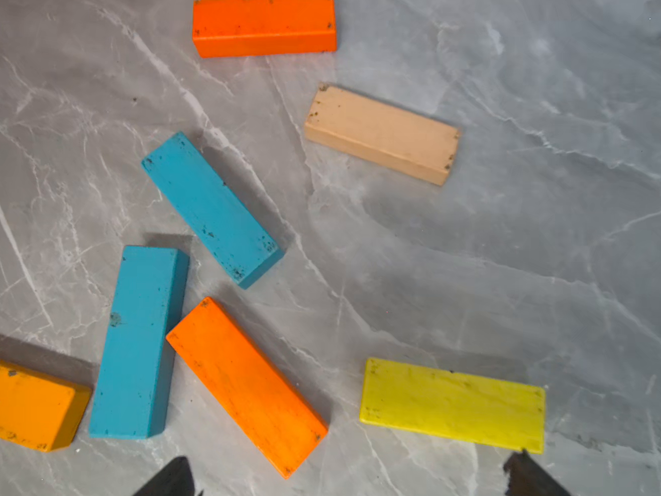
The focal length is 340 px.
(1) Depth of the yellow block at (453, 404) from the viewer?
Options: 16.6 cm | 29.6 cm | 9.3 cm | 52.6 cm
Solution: 16.6 cm
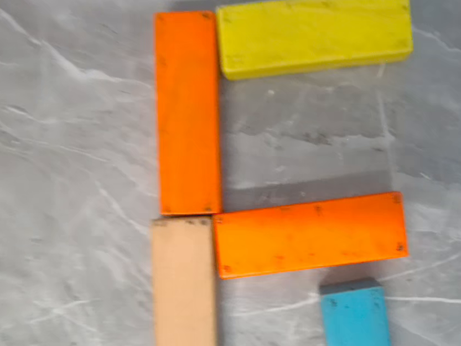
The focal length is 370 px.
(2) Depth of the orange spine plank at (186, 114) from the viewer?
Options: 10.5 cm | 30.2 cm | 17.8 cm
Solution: 17.8 cm
